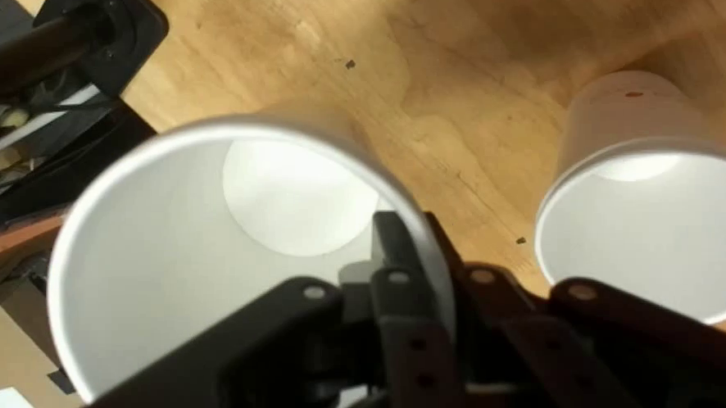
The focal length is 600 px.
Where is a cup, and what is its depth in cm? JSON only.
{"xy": [231, 210], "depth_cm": 23.0}
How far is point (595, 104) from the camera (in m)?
0.29
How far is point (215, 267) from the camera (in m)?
0.21
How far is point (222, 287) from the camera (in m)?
0.21
